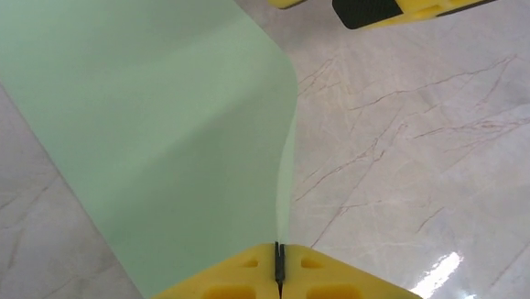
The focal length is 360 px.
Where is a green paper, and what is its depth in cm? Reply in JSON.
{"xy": [156, 94], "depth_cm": 15.8}
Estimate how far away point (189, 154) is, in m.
0.152
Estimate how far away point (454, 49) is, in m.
0.192
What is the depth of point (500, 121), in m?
0.183
